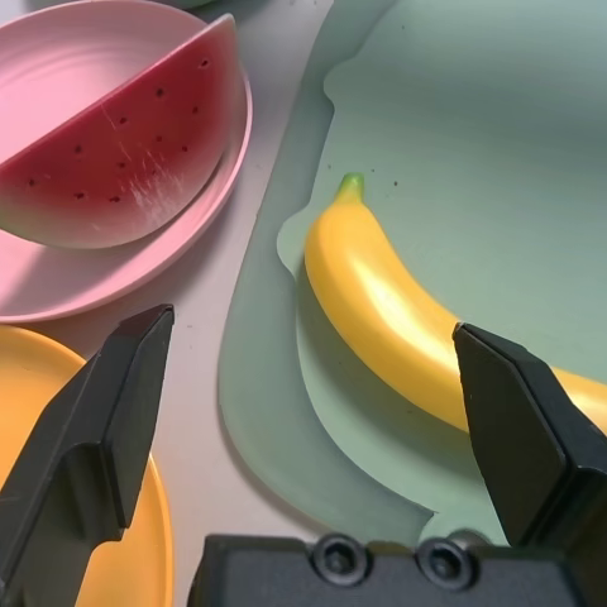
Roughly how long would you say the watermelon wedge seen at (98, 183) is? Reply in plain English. Physically, the watermelon wedge seen at (98, 183) is about 11.8 cm in length.
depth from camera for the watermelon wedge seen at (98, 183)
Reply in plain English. The distance between the lens and the watermelon wedge seen at (98, 183) is 20.3 cm.
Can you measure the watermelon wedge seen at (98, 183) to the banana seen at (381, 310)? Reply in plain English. A string stretched from the watermelon wedge seen at (98, 183) to the banana seen at (381, 310) would measure 12.3 cm.
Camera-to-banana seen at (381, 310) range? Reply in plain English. By my estimate, the banana seen at (381, 310) is 18.3 cm from the camera.
